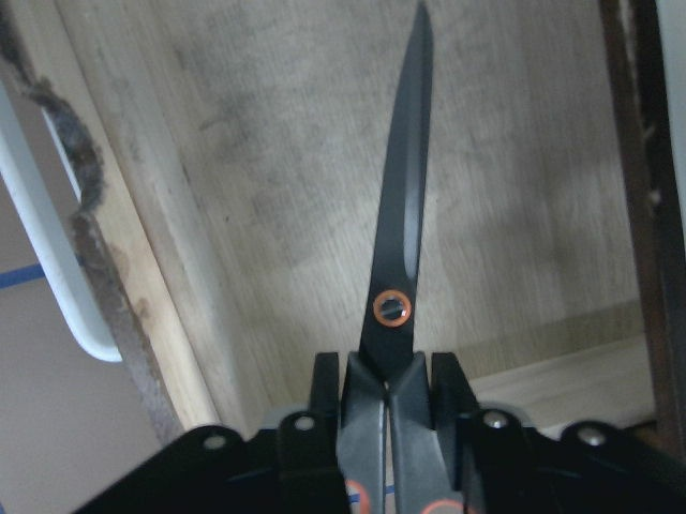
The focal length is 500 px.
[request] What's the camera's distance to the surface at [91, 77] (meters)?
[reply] roughly 0.184 meters
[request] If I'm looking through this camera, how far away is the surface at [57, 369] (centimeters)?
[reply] roughly 34.1 centimeters
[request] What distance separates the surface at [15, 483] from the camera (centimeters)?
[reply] roughly 34.9 centimeters
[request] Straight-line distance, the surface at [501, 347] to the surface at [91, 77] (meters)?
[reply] roughly 0.210 meters
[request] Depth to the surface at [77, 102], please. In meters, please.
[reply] roughly 0.175 meters
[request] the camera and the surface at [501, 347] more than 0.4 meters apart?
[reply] no
